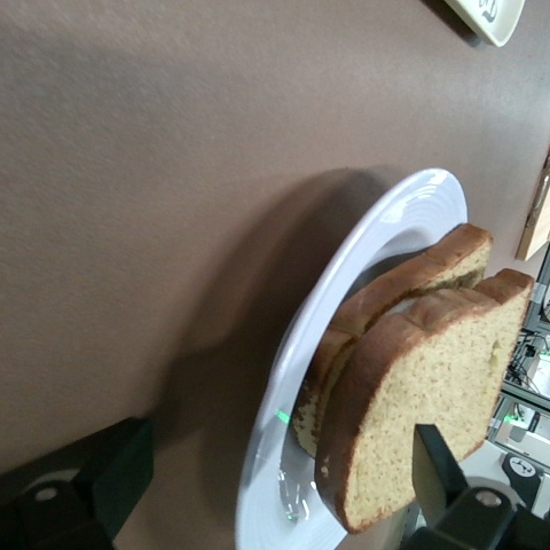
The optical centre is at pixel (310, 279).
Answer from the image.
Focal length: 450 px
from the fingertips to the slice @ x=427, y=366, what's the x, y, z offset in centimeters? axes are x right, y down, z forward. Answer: [6.2, -2.5, 3.0]
